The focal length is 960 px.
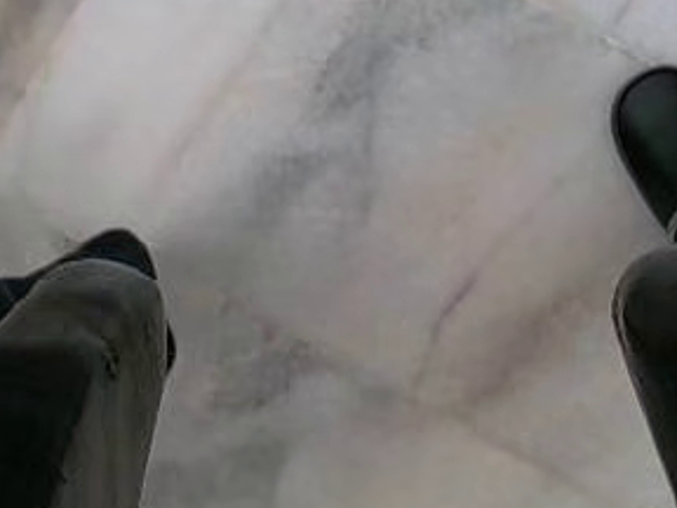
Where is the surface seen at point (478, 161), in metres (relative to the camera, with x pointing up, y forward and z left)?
(0.063, 0.642, -0.094)

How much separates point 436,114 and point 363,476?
270 millimetres

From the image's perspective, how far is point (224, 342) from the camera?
71.1 centimetres

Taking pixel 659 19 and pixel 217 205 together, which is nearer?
pixel 659 19

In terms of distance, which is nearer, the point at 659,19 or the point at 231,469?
the point at 659,19

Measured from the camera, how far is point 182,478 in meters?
0.746

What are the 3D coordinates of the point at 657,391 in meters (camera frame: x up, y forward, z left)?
(-0.014, 0.100, -0.033)

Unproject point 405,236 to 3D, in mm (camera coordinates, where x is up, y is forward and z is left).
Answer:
(13, 663, -47)

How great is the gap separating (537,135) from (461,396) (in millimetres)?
189

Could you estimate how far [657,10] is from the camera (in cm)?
60.0

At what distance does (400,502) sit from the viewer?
0.706 m

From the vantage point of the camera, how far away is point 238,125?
67.2 centimetres

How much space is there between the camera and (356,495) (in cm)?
71.3

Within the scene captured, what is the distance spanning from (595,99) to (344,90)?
166 mm

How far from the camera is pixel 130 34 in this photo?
0.675 metres

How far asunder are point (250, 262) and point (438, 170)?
0.496 feet

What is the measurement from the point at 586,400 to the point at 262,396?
233 millimetres

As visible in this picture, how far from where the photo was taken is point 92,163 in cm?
70.4

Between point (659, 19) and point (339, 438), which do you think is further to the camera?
point (339, 438)

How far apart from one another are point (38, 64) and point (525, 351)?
0.404 m

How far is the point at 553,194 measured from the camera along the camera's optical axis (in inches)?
25.05
